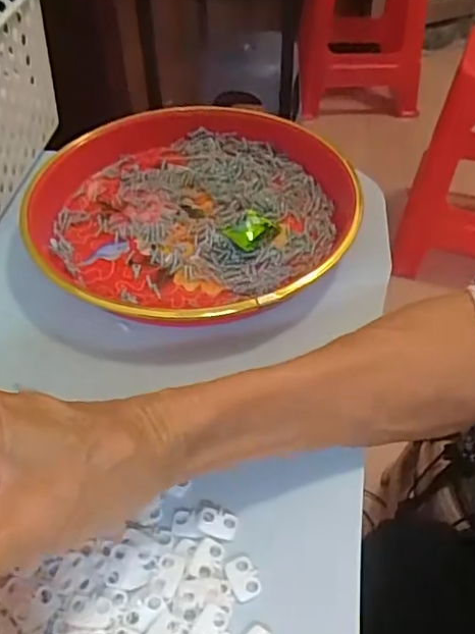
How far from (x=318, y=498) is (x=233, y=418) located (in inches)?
2.72

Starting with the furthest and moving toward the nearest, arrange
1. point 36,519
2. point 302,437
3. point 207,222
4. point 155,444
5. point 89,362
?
point 207,222, point 89,362, point 302,437, point 155,444, point 36,519

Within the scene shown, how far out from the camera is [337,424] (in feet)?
0.879

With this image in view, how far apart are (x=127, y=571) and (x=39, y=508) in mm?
79

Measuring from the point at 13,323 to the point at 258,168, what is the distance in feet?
0.706

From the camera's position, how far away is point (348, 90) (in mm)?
2457

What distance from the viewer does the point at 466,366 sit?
27.5 cm

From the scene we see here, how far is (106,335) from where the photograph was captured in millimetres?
354

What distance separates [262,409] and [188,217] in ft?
0.692

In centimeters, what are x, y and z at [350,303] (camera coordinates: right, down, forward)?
(7.1, -0.8, 36.8)

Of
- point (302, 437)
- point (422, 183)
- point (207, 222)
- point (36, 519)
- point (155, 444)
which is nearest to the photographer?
point (36, 519)

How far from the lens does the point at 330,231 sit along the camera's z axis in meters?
0.406

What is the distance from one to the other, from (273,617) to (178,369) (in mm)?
146

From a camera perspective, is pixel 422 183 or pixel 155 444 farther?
pixel 422 183

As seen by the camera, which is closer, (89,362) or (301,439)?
(301,439)

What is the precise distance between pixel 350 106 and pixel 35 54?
224.1cm

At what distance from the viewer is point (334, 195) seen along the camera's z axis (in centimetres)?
42.3

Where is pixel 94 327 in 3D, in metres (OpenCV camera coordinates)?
(-0.087, 0.007, 0.359)

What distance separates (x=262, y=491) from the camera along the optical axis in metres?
0.279

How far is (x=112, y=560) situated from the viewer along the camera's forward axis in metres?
0.252

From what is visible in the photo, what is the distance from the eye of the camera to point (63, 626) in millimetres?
234

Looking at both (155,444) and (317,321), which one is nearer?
(155,444)

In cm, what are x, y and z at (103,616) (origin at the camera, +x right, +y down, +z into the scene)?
(-5.5, 12.4, 23.5)
